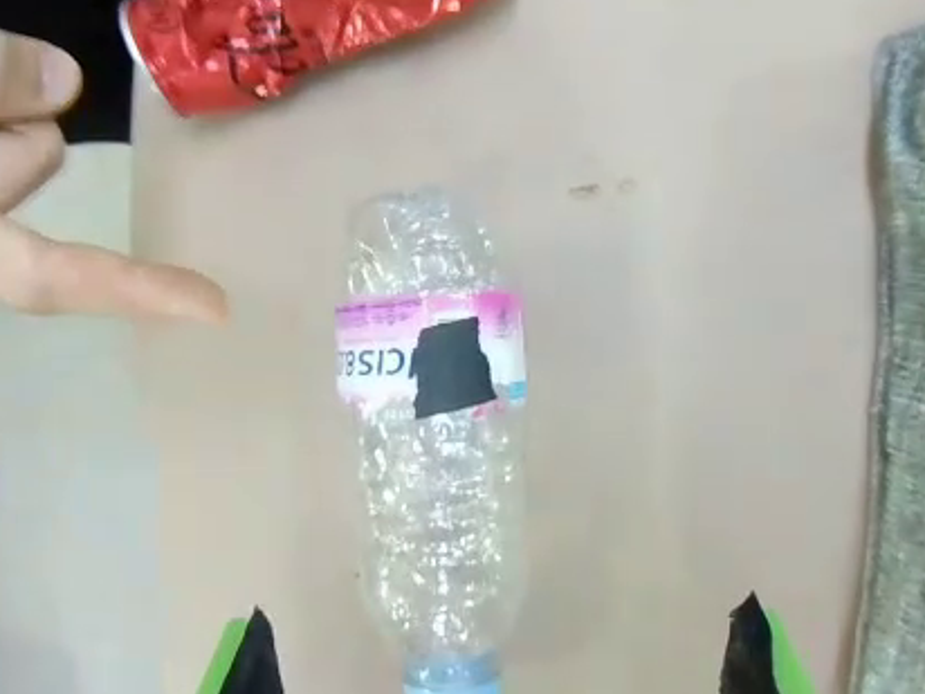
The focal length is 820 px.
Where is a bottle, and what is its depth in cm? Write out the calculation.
Location: (429, 322)
Opposite edges: (360, 460), (521, 460)
Size in the image = 521 - 360 = 161 px
Real size ≈ 4.8 cm
Depth = focal length * real size / size in the image = 820 * 4.8 / 161 = 24.4 cm
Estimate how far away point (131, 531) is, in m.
1.34
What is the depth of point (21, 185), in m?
0.20
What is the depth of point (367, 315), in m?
0.23
